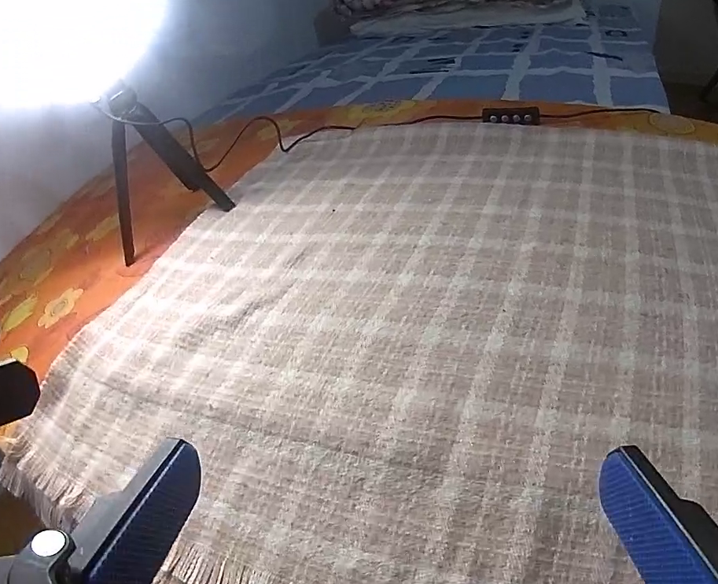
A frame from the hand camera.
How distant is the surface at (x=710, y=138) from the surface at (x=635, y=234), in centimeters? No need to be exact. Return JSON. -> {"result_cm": 28}
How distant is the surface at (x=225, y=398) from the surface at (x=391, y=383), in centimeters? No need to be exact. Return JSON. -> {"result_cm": 11}
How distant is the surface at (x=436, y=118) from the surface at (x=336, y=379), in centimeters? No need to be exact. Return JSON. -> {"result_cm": 41}
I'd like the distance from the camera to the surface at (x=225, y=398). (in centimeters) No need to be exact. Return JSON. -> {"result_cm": 30}
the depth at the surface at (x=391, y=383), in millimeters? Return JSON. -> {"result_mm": 278}
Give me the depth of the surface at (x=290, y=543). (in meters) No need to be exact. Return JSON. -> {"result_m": 0.22}
